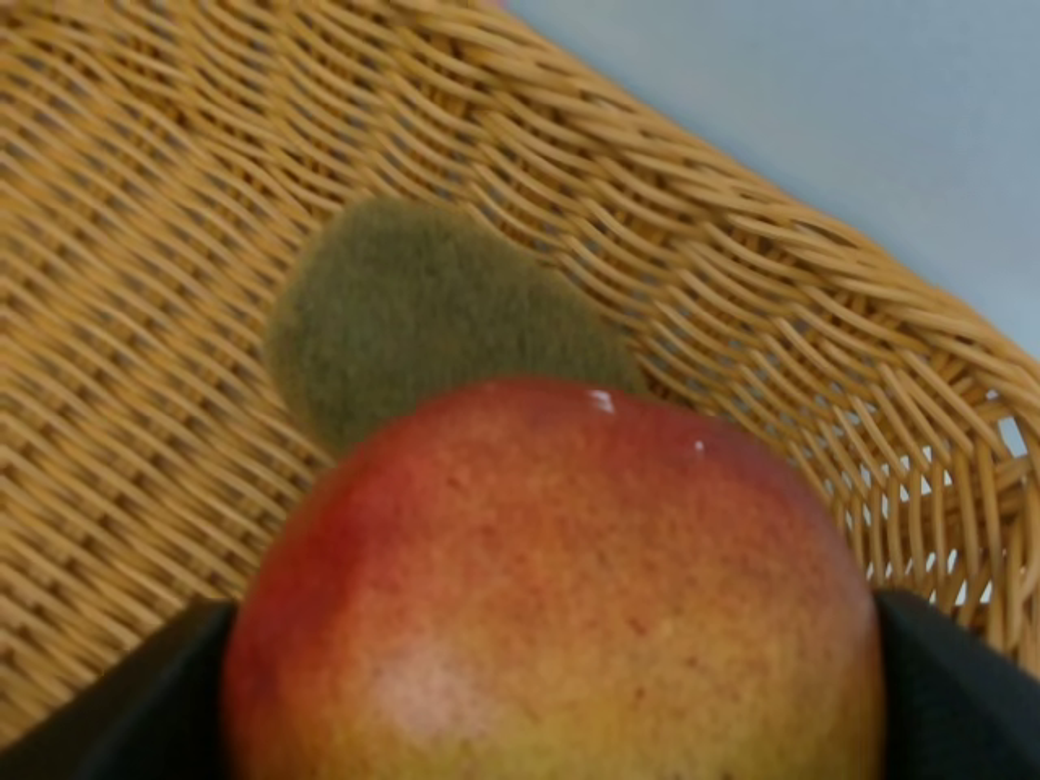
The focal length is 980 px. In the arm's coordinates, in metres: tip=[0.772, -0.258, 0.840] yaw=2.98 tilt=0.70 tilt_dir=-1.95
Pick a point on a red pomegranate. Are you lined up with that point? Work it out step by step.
Red pomegranate: pixel (561, 587)
Going straight down, the gripper lands at: (556, 649)
Gap right in the picture ≈ -0.007 m
Gap up in the picture ≈ 0.005 m
Picture right, in the arm's axes = (cos(yaw), sin(yaw)) = (cos(2.98), sin(2.98)) = (-0.987, 0.161)
Picture up, in the arm's axes = (-sin(yaw), cos(yaw)) = (-0.161, -0.987)
Move = gap right · picture right + gap up · picture up = -0.007 · (-0.987, 0.161) + 0.005 · (-0.161, -0.987) = (0.006, -0.006) m
New position = tip + move = (0.772, -0.258) + (0.006, -0.006) = (0.778, -0.264) m
Length of the move = √(0.006² + (-0.006)²) = 0.008 m
Lined up (within 0.02 m)? 0.008 < 0.02, so yes
